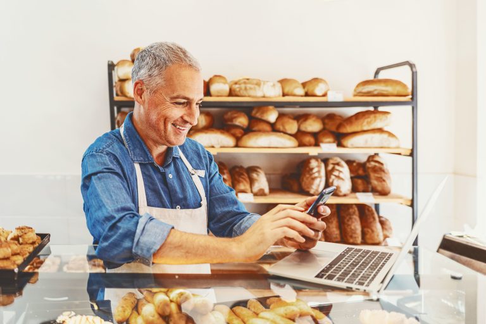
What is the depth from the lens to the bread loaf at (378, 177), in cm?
321.9
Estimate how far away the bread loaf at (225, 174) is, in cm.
313.1
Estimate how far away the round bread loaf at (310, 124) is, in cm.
325.8
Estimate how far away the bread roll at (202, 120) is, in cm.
322.8
